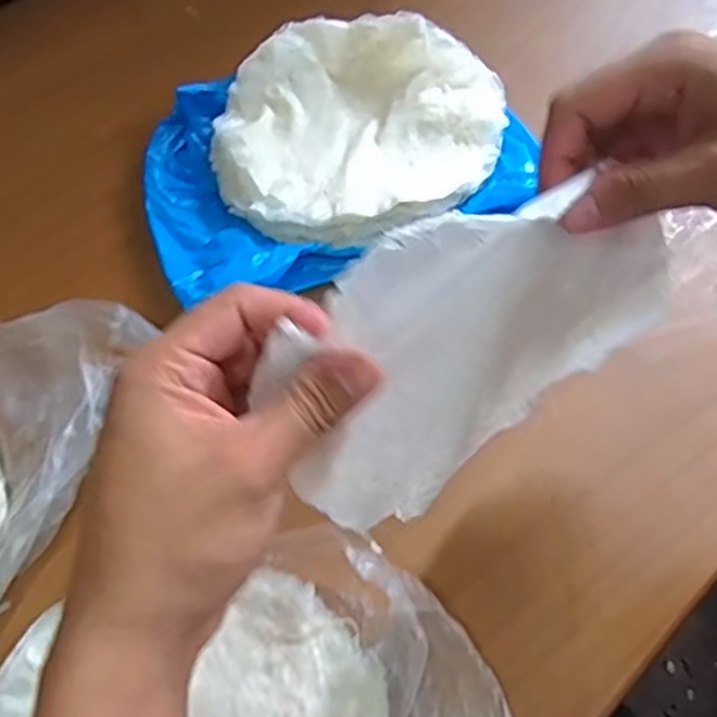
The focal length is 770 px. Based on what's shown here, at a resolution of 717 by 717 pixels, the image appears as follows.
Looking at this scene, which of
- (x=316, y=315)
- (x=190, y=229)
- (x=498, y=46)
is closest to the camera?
(x=316, y=315)

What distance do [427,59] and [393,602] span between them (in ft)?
1.326

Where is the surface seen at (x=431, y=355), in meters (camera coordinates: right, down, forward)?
(0.031, -0.001, 0.310)

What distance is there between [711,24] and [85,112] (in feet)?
1.784

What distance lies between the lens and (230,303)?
0.287m

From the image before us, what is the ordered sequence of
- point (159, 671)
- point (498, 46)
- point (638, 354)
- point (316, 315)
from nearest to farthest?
1. point (159, 671)
2. point (316, 315)
3. point (638, 354)
4. point (498, 46)

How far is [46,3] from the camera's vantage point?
0.773 m

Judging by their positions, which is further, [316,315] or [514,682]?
[514,682]

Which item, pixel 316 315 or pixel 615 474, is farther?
pixel 615 474

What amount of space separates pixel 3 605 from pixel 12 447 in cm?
9.6

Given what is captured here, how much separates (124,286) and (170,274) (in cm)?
3.3

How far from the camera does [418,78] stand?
1.906ft

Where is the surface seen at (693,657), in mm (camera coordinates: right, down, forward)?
(481, 429, 1067)

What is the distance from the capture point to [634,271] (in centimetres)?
34.6

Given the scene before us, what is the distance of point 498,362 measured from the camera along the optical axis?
1.157 feet

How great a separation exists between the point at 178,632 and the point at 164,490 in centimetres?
4.5

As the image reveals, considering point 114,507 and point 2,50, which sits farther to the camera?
point 2,50

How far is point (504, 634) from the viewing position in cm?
39.2

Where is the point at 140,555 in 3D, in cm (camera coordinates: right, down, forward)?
(-6.7, 6.2, 25.2)

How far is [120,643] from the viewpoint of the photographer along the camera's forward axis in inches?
9.73

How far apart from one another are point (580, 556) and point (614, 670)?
5.8 centimetres

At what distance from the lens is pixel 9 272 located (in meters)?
0.589

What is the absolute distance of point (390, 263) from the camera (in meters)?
0.269
